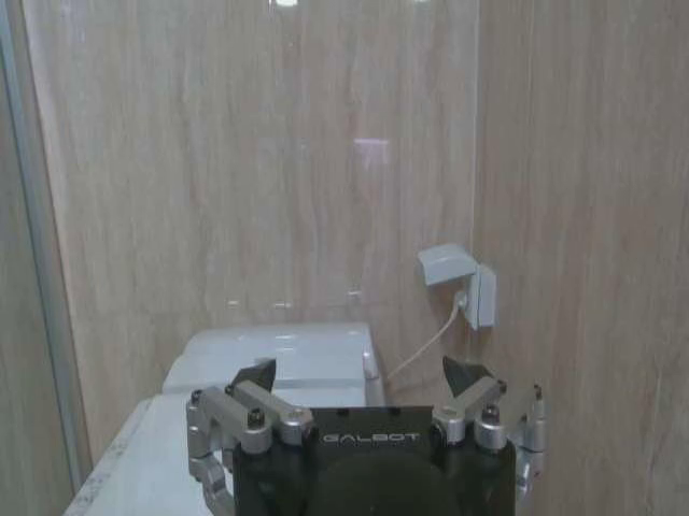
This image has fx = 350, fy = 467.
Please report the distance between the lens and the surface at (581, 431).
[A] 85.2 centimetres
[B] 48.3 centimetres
B
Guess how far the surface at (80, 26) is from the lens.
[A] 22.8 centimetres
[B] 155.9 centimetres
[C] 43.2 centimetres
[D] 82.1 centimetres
D
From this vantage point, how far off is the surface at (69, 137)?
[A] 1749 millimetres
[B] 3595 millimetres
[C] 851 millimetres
C
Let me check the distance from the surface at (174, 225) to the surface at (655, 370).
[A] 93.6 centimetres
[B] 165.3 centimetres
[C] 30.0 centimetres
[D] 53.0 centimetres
A
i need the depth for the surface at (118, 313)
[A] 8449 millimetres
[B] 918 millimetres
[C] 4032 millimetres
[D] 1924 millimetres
B
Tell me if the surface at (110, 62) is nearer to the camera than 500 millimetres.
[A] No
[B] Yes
A
